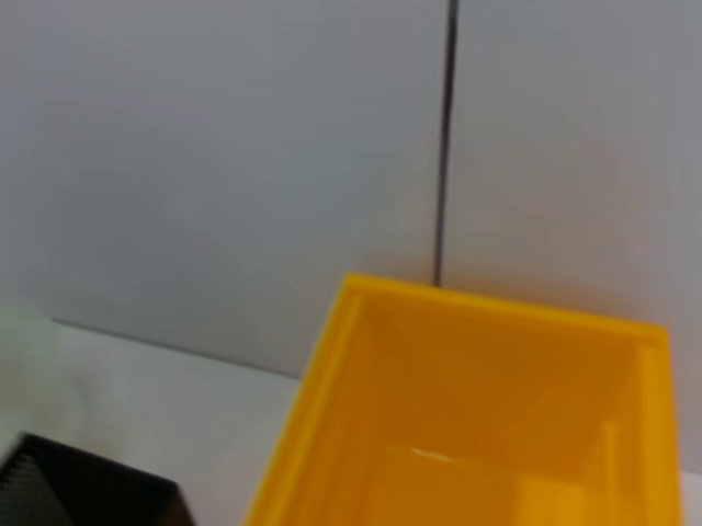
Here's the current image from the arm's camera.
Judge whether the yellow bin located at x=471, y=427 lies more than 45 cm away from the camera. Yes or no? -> no
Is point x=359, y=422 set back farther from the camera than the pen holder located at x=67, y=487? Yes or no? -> yes
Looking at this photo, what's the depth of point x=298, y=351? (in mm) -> about 395 mm
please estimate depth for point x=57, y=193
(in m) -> about 0.37 m
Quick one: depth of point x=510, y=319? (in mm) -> about 292 mm
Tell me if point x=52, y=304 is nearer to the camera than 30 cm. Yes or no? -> no
